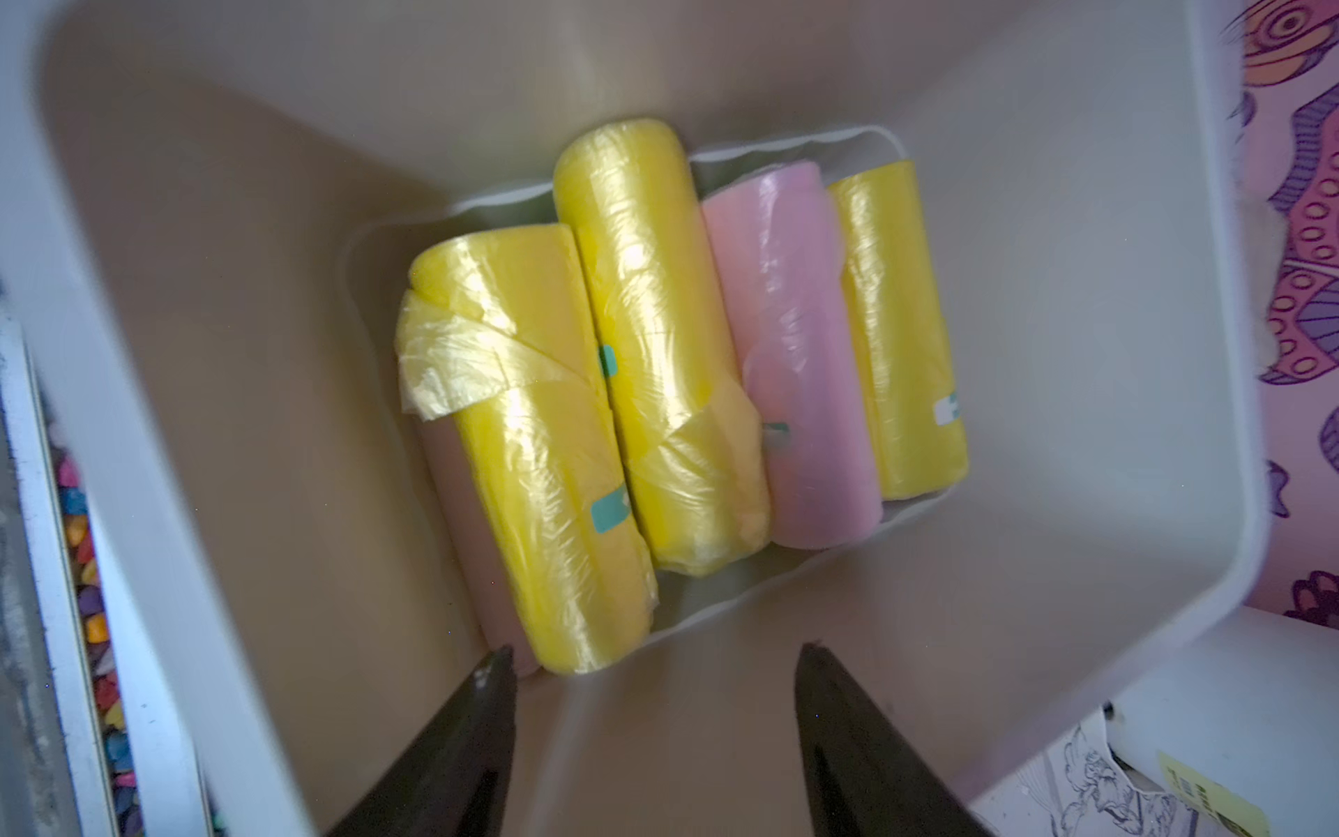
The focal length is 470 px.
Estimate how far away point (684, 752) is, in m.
0.15
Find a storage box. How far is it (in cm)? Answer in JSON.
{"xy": [1001, 608], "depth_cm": 17.7}
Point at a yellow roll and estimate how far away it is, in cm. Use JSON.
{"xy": [690, 431], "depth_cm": 15.8}
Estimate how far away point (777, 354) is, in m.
0.17
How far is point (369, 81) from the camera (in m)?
0.11
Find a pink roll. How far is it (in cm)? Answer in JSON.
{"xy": [774, 228], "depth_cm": 16.5}
